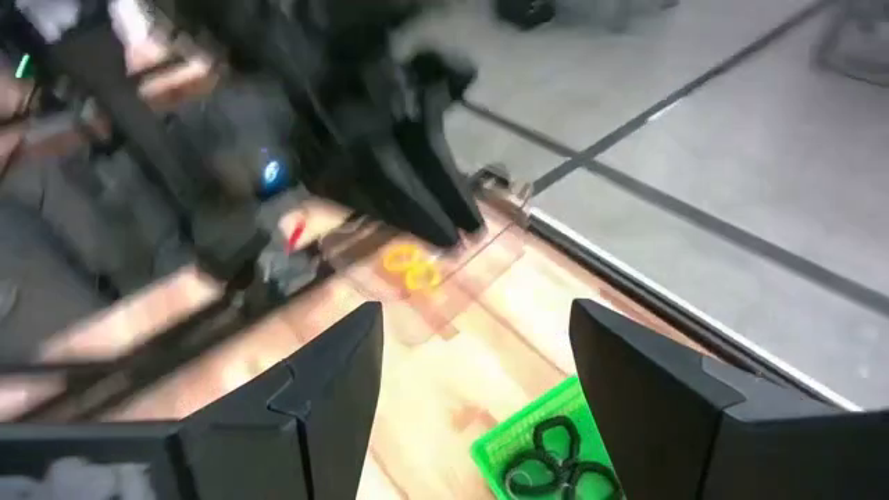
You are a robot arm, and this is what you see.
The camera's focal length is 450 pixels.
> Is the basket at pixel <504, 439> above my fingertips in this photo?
no
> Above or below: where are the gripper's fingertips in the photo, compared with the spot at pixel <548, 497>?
above
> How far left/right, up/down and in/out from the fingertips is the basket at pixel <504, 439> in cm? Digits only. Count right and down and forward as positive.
[4.8, 26.5, 24.0]
